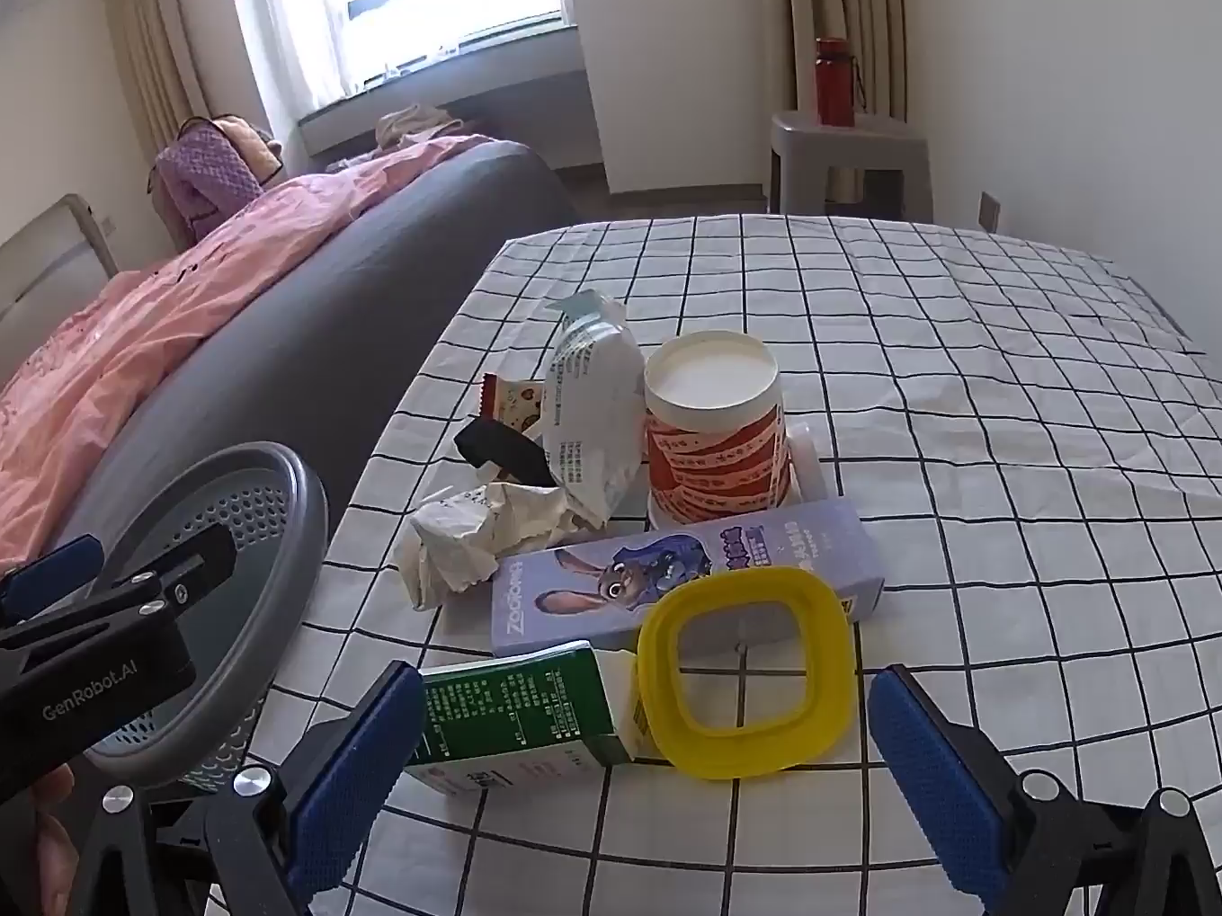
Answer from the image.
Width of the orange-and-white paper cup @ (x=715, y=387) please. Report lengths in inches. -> Something like 2.1 inches.
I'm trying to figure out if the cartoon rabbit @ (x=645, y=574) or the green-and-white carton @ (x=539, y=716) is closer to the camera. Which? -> Closer: the green-and-white carton
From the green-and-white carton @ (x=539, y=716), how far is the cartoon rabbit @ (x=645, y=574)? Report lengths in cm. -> I get 6.9 centimeters.
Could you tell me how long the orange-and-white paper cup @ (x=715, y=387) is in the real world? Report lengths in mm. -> 77 millimeters or so.
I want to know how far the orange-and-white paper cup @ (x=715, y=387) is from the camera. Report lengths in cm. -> About 19.9 centimeters.
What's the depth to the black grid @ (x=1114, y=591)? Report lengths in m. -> I'd say 0.195 meters.
